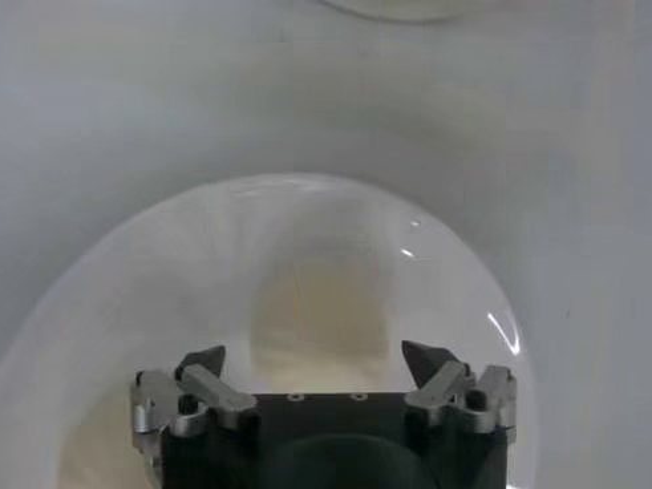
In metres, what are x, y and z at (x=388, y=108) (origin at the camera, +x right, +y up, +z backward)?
(0.038, 0.085, -0.277)

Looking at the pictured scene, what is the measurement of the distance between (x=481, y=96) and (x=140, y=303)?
249 mm

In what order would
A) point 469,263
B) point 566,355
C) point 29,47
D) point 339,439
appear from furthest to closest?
1. point 566,355
2. point 469,263
3. point 29,47
4. point 339,439

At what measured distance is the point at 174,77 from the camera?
0.237 meters

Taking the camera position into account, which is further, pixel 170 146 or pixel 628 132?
pixel 628 132

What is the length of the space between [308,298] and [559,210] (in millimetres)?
194

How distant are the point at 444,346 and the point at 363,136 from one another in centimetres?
14.1

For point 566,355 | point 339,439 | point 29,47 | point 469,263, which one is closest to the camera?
point 339,439

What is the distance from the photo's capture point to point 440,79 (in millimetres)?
288

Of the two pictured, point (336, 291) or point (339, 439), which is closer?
point (339, 439)

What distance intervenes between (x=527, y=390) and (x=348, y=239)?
162mm

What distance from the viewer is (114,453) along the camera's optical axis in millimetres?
223

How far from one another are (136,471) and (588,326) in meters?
0.316

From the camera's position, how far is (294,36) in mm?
258

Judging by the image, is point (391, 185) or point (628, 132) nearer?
point (391, 185)

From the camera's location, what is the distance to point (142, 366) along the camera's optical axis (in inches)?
8.92

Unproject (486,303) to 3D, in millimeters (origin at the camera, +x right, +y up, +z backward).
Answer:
(100, -37, -280)

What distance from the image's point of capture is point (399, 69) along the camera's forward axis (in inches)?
10.98

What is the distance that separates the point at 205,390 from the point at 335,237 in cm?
12.1

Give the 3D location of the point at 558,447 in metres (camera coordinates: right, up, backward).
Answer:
(0.166, -0.145, -0.321)

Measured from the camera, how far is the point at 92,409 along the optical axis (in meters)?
0.218

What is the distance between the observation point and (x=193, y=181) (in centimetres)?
24.0

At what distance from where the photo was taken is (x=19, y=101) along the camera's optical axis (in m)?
0.213
